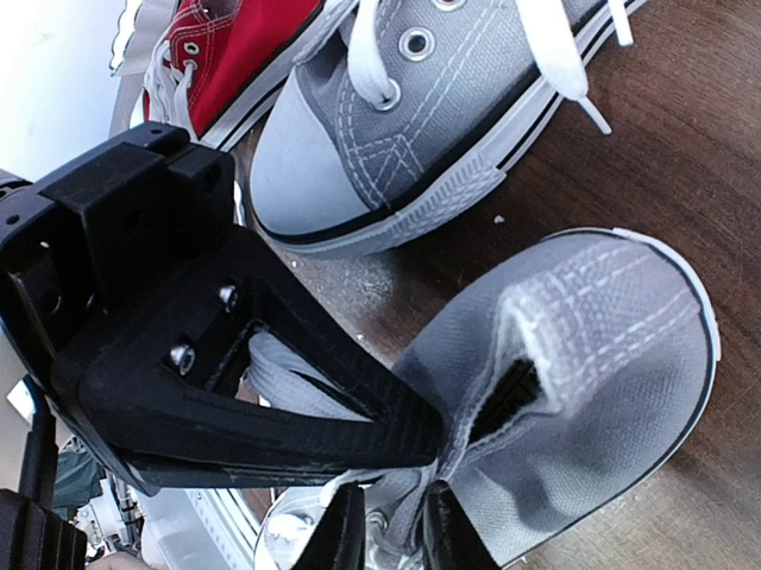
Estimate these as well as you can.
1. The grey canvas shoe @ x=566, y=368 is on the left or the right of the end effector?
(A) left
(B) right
(B)
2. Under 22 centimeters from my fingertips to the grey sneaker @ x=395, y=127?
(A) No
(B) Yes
(B)
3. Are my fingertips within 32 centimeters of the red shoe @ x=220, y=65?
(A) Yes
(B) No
(A)
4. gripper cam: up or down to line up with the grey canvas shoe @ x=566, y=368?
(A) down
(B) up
(B)
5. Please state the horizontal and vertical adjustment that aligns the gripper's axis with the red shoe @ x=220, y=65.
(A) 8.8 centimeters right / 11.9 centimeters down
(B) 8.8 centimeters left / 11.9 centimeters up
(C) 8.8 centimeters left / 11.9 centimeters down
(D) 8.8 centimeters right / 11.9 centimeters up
(B)
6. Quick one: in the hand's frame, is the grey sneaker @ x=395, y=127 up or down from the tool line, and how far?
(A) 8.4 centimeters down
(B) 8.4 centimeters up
(B)
